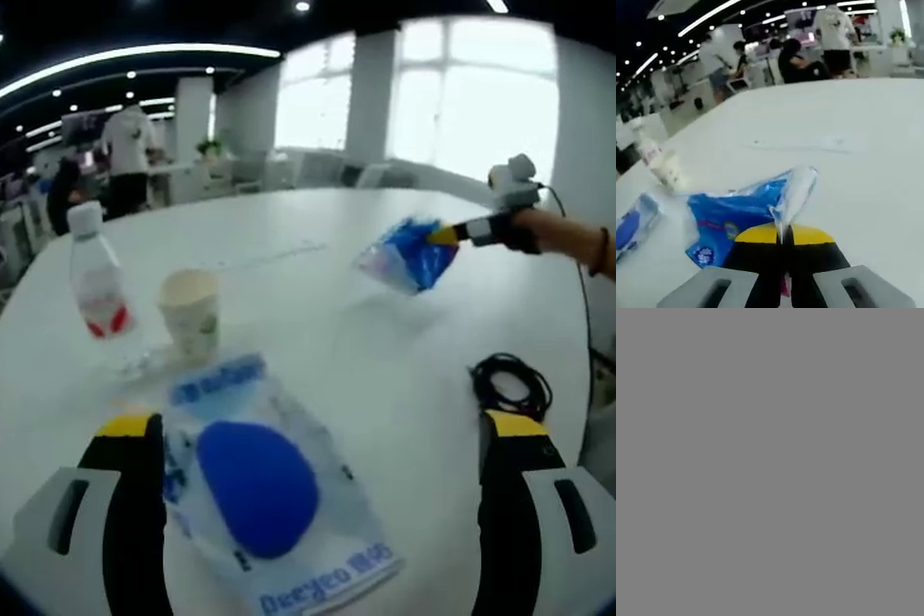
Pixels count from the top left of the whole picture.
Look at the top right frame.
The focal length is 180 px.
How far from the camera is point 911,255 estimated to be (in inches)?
5.04

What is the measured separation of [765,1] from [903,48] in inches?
149.78

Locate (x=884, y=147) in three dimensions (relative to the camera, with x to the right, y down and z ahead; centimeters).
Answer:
(21.1, -1.0, 28.9)

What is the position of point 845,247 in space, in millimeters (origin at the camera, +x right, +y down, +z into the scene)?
(81, 106, 172)

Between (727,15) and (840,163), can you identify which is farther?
(727,15)

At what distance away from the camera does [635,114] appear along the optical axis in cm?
358.0

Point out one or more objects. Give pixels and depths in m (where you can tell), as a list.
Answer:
- bottle [650, 148]: 0.358 m
- crumpled bag [742, 210]: 0.139 m
- flat pouch [627, 229]
- table [918, 156]: 0.238 m

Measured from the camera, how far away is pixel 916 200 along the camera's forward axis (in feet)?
0.591

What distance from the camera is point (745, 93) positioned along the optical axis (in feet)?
3.428

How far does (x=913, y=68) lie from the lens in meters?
1.507

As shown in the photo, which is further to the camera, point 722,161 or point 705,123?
point 705,123

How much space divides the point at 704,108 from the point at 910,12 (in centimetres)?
615.2

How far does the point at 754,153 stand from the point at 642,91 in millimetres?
4853

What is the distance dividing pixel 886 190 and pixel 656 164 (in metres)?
0.412

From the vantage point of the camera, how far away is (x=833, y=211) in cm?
22.0

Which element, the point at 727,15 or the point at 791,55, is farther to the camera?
the point at 727,15

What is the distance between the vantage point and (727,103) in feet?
3.086

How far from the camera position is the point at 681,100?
430.2cm
